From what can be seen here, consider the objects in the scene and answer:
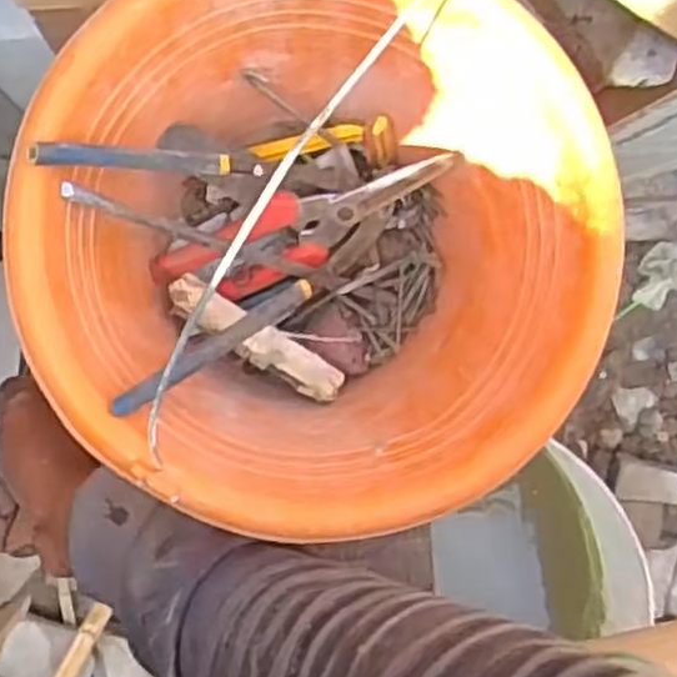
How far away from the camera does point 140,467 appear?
13.89 inches

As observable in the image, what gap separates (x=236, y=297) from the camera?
484 mm

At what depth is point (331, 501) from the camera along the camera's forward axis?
37.8 cm

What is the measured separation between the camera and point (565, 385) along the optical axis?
0.379m

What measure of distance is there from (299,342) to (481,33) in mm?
191

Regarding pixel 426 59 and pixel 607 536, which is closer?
pixel 426 59

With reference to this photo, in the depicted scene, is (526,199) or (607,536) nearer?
(526,199)

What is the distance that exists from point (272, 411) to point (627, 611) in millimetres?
2253

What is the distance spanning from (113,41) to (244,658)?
0.267 m

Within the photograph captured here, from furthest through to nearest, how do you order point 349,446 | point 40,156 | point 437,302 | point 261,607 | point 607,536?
point 607,536, point 437,302, point 349,446, point 261,607, point 40,156

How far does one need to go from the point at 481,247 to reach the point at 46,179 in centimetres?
22.6

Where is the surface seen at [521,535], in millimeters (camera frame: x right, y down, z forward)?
(558, 603, 2791)

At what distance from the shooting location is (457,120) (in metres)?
0.441

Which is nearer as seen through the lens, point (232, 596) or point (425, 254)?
point (232, 596)

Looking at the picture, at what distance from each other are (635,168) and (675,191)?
180.9 cm

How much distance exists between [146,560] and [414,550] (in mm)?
185

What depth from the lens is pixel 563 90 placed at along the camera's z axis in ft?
1.211

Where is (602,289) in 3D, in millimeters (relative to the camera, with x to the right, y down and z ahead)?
(109, -21, 373)

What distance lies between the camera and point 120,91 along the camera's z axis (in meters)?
0.383

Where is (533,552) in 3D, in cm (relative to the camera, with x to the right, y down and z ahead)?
(60.5, 66.6, 283.8)

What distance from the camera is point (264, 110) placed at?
1.612 ft

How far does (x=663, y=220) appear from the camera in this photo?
8.846ft

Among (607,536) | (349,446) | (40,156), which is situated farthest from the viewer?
(607,536)
